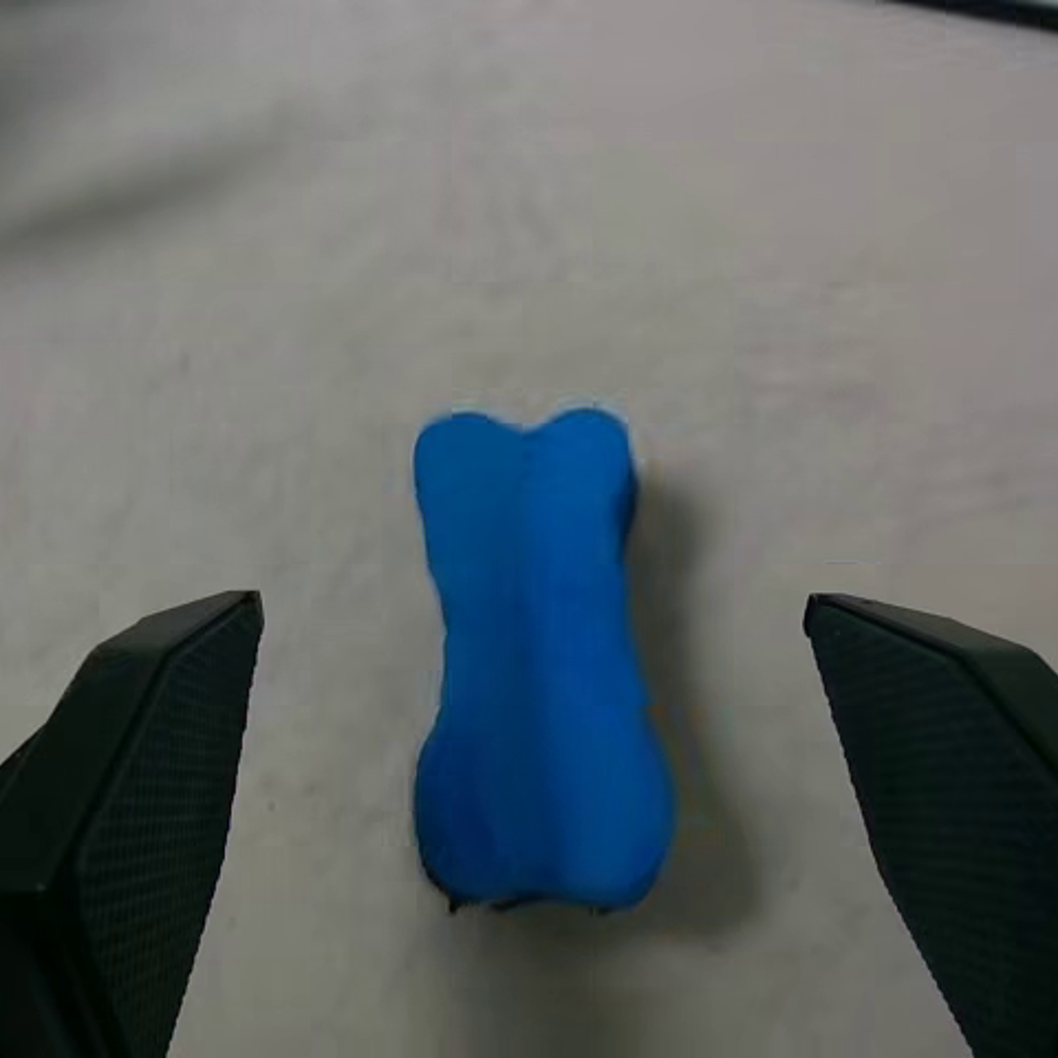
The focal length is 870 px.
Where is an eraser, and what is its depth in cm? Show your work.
Pixel: (536, 662)
Endpoints: (543, 422), (546, 900)
Size in the image = √((546 − 543)² + (900 − 422)²) = 478 px
Actual size ≈ 7.1 cm
Depth = focal length × actual size / size in the image = 870 × 7.1 / 478 = 12.9 cm
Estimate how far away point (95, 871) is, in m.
0.060
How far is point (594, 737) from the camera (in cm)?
11.5
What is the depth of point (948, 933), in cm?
7.4
